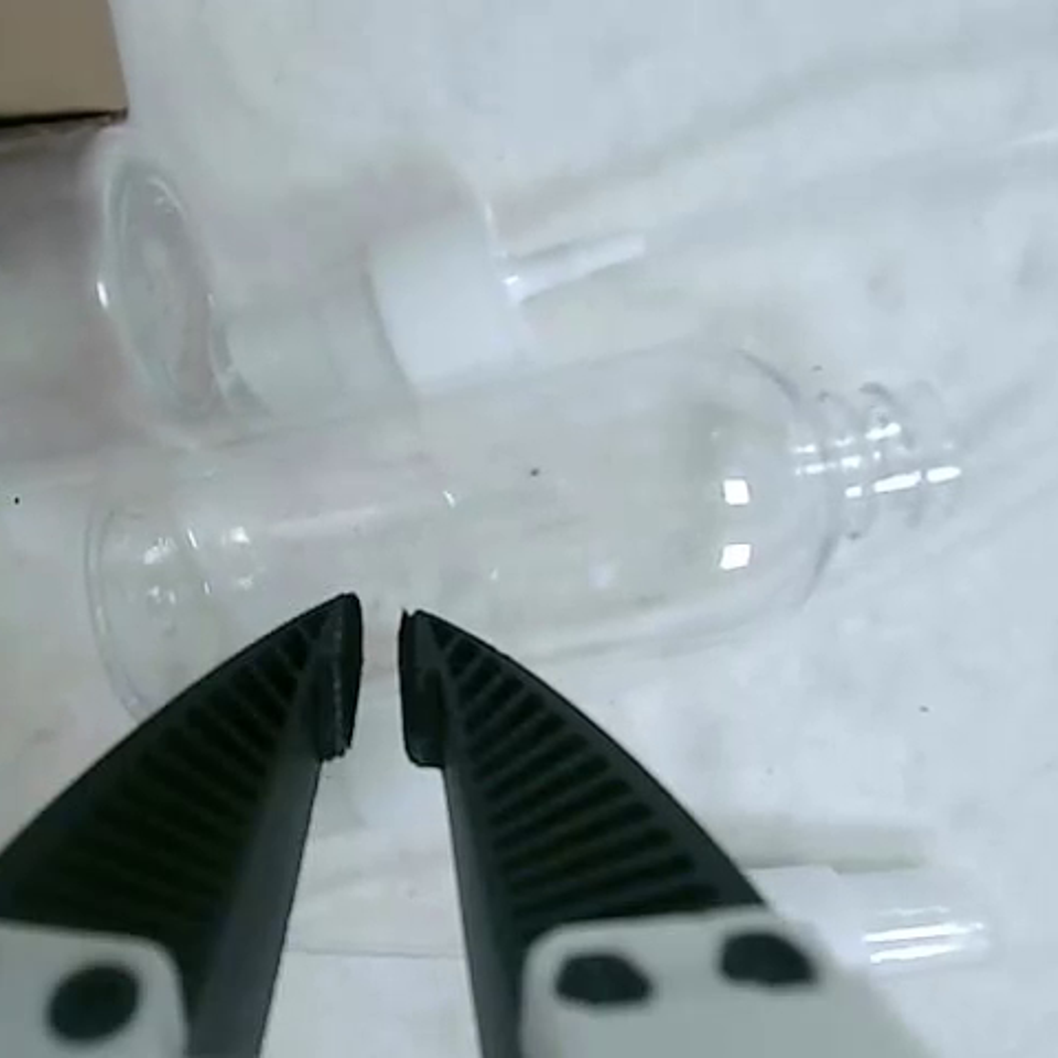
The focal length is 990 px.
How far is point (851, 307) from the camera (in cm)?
14.4
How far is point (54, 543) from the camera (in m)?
0.159
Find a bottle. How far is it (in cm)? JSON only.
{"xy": [660, 497], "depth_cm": 15.5}
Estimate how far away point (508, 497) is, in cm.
15.6
